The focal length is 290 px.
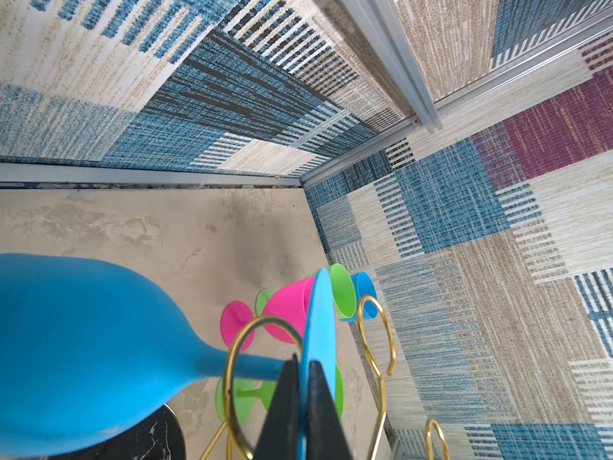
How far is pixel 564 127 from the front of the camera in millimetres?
574

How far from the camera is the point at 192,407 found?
0.39 m

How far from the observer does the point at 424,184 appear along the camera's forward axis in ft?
2.37

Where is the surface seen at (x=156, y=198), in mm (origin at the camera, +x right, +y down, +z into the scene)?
(-231, -47, 434)

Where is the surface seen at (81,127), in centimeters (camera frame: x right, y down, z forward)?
(-25.7, -11.0, 31.8)

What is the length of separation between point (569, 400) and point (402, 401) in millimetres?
363

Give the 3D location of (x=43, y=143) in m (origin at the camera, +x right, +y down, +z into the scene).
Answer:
(-0.299, -0.092, 0.315)

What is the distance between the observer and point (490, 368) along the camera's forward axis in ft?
2.28

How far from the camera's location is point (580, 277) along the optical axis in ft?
1.94

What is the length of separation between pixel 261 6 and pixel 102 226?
0.31 m

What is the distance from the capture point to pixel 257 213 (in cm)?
62.3

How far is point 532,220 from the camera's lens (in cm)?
61.8

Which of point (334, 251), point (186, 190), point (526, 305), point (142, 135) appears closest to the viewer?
point (142, 135)

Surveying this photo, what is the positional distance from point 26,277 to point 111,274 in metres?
0.03

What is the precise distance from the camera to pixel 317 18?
29.5 centimetres

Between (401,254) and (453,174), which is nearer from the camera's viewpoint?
(453,174)

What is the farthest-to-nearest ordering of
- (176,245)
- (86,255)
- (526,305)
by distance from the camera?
(526,305) → (176,245) → (86,255)

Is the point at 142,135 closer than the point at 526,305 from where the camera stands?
Yes

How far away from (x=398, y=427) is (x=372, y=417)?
0.14 m

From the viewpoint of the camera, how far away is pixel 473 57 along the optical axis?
496 millimetres

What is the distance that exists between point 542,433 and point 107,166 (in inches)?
38.81

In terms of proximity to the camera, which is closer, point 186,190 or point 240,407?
point 240,407

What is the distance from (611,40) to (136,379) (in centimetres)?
85.5
